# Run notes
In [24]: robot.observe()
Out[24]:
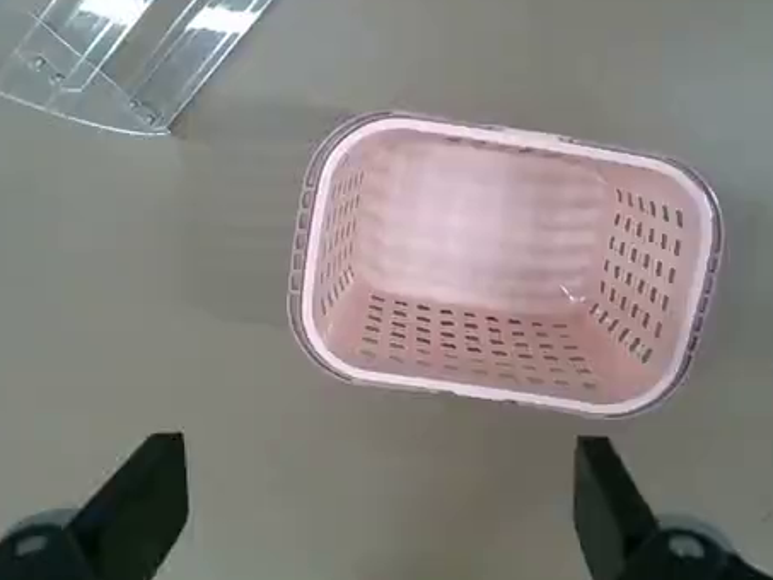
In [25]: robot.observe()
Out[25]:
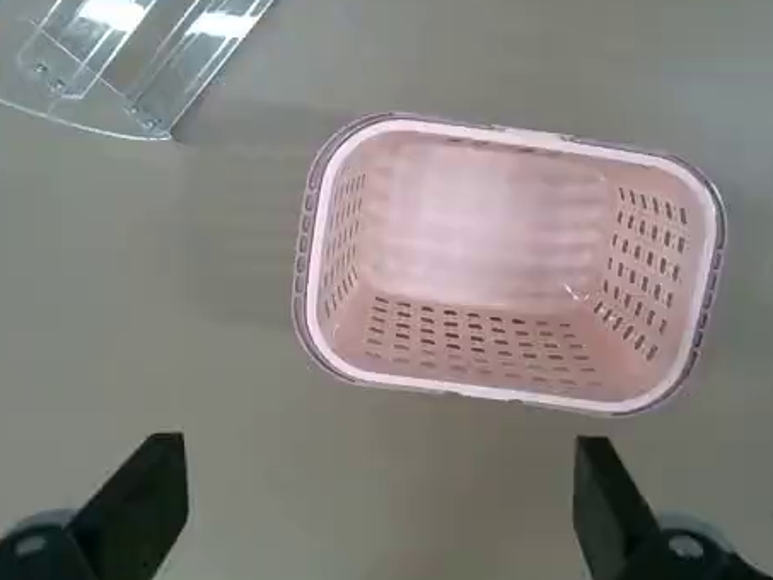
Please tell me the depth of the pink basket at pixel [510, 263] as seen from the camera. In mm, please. 644 millimetres
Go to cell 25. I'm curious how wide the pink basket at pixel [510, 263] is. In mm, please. 200 millimetres
